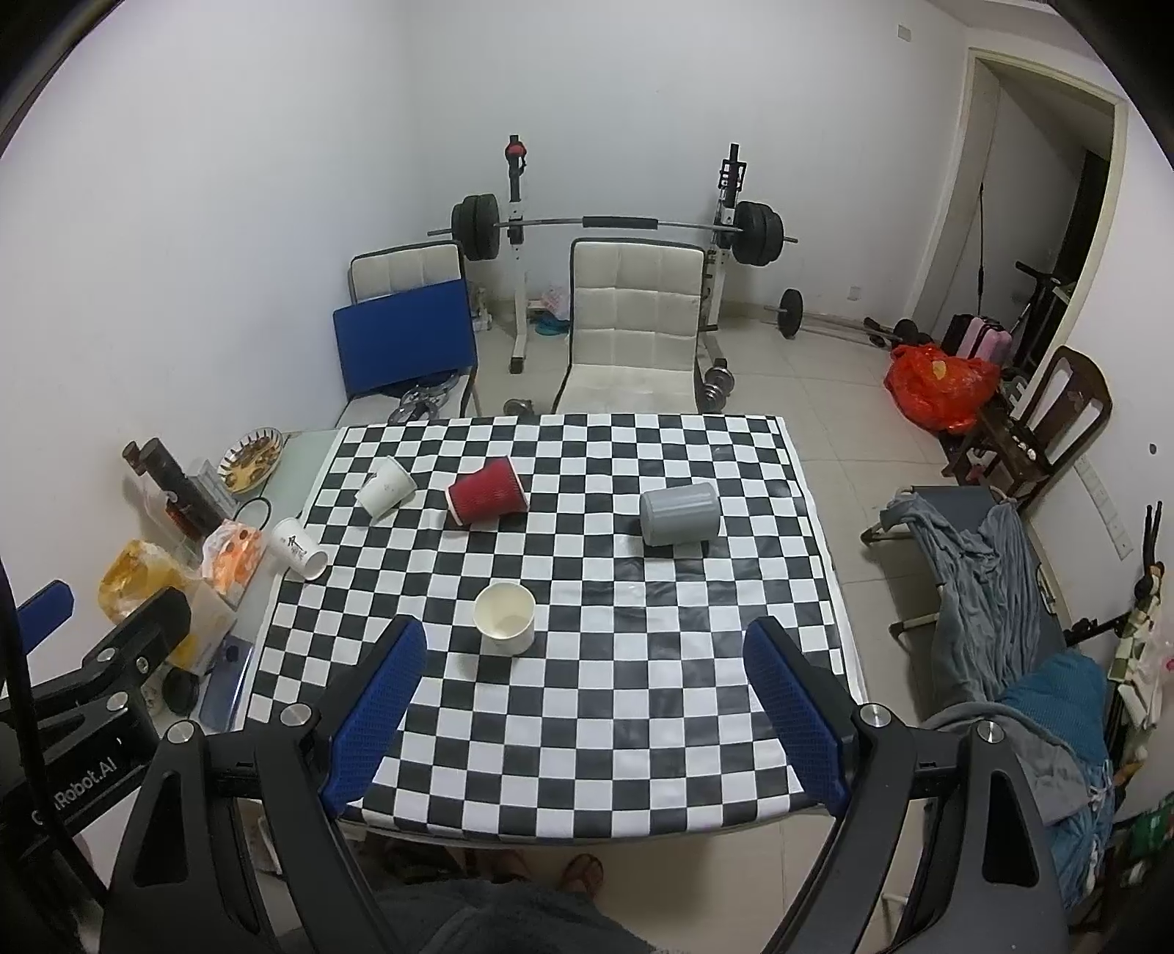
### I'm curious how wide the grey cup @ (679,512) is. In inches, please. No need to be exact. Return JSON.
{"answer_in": 3}

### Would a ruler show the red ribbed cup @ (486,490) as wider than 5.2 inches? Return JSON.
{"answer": false}

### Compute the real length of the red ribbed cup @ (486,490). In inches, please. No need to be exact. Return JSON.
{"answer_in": 5}

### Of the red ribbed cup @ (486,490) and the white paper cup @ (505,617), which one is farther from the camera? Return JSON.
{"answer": "red ribbed cup"}

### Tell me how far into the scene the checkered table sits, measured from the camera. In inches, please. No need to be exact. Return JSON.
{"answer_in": 20}

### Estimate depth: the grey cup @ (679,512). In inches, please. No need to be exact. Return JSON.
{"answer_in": 25}

